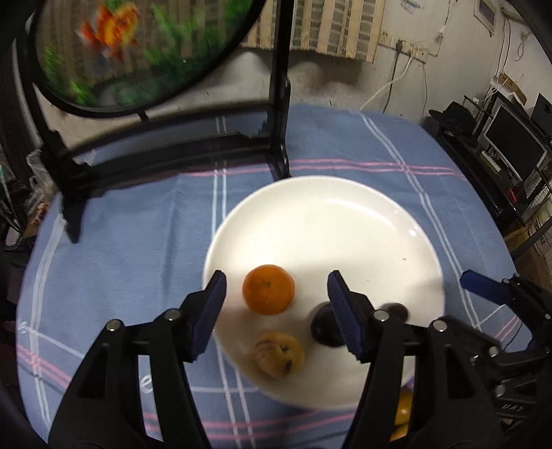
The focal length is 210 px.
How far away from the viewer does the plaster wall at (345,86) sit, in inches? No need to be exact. 32 in
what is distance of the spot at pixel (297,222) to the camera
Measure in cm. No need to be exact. 24 cm
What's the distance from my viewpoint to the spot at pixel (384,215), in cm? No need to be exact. 24 cm
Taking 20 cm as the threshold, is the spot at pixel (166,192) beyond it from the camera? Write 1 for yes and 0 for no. 1
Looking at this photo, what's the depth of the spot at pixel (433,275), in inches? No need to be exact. 7 in
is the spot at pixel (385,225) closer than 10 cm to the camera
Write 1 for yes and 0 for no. 0
